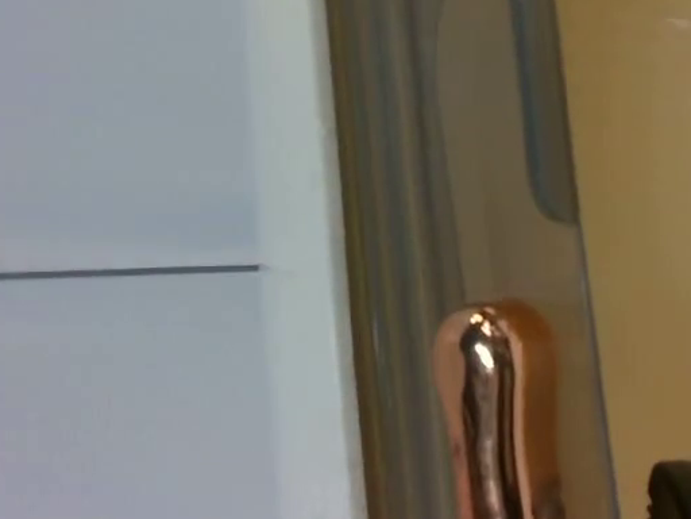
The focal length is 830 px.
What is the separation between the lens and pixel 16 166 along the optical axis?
0.337m

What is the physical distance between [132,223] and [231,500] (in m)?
0.146

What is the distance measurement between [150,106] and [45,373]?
121 mm

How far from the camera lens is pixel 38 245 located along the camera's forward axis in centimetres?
34.5

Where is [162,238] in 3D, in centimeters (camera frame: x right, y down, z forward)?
(-8.1, -0.9, 37.3)

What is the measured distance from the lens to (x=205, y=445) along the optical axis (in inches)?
15.67

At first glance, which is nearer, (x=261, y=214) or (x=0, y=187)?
(x=0, y=187)

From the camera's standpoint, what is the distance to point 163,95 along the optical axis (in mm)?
363

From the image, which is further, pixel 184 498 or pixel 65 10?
pixel 184 498

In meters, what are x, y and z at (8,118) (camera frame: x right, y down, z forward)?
(-0.131, -0.055, 0.334)

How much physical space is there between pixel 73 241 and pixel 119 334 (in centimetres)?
4.6

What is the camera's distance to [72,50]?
34.1 centimetres

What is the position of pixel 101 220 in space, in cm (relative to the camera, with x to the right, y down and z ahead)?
(-10.3, -1.6, 35.8)

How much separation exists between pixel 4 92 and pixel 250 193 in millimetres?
111

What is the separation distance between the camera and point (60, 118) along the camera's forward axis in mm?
343

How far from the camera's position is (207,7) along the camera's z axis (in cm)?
36.9

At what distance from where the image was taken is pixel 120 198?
0.361 m

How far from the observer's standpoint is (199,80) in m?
0.369

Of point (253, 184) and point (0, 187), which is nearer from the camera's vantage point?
point (0, 187)

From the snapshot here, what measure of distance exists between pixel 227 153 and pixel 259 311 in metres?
0.078

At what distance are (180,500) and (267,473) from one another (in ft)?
0.151
